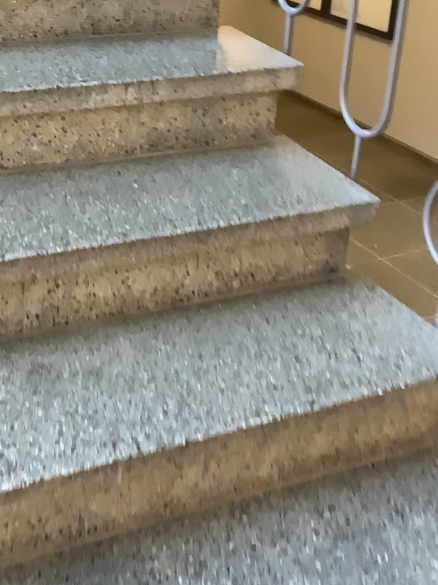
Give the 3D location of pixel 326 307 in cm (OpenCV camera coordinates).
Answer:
(19, 2, 159)

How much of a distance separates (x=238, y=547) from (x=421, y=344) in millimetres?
440

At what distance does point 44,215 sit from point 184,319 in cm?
30

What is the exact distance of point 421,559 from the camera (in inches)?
52.0

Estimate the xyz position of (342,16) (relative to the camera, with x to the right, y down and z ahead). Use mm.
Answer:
(229, -507, 1603)

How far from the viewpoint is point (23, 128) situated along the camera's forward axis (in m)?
1.56

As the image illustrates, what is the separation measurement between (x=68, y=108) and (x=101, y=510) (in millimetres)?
708

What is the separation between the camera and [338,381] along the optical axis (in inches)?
54.3

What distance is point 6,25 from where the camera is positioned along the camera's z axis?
5.71ft

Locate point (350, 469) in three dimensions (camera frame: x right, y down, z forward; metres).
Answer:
(0.20, 0.27, 1.44)

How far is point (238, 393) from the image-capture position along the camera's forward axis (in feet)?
4.38

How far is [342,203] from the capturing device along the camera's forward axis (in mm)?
1596

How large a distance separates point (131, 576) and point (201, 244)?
0.52 metres

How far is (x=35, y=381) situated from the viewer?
1.33 metres

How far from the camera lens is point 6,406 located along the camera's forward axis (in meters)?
1.27

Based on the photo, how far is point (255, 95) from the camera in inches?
68.2
